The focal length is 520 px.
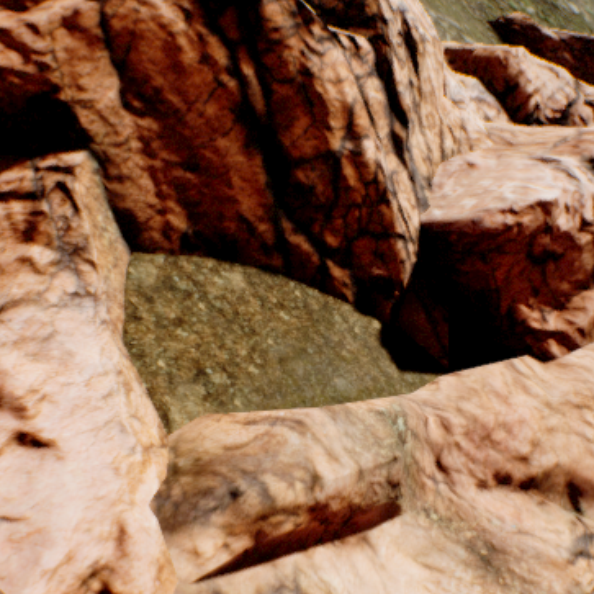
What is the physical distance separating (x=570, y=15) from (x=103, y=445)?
48.4m

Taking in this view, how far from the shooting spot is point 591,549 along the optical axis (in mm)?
12184

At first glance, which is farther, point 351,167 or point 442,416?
point 351,167

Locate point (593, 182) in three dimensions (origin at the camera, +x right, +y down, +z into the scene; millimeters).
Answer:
(11206, -4248, 19373)

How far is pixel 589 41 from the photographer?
117 feet

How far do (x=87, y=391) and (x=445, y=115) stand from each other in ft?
59.0

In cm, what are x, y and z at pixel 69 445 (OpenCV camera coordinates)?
(-424, 287, 1009)

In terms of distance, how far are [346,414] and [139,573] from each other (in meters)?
5.89

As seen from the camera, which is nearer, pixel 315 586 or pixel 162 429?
pixel 315 586

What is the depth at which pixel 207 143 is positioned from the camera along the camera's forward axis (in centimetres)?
1603

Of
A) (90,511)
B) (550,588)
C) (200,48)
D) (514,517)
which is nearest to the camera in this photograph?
(90,511)

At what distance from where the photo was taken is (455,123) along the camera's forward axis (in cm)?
2286

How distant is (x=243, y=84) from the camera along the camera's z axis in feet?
52.9

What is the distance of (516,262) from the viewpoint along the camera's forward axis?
16960mm

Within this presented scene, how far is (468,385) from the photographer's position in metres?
15.6

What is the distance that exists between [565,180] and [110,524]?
17.6 m

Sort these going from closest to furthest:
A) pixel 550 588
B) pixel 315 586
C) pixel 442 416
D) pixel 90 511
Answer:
pixel 90 511, pixel 315 586, pixel 550 588, pixel 442 416

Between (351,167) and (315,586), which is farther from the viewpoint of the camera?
(351,167)

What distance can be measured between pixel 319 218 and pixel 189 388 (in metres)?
6.75

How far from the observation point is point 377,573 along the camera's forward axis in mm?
10727

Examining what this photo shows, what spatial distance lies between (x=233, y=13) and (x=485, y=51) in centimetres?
1722

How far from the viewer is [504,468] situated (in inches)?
549

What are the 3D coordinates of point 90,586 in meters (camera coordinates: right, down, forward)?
(-3.23, 4.59, 8.11)
